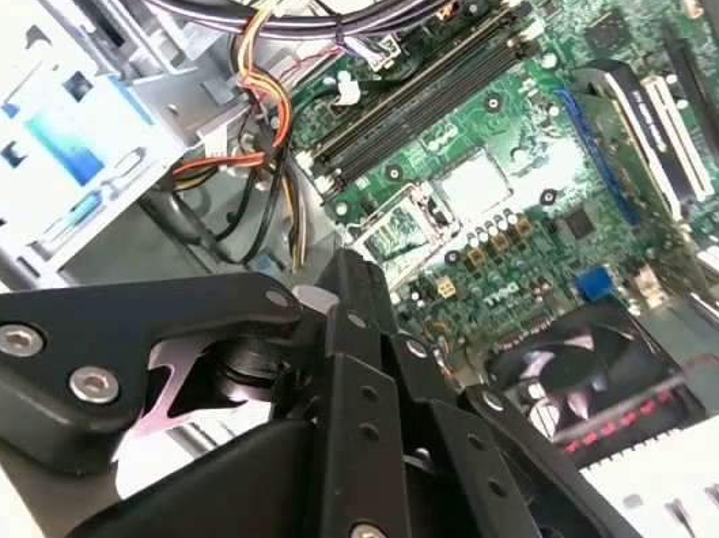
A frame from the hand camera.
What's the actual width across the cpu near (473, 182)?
Probably around 3.9 centimeters.
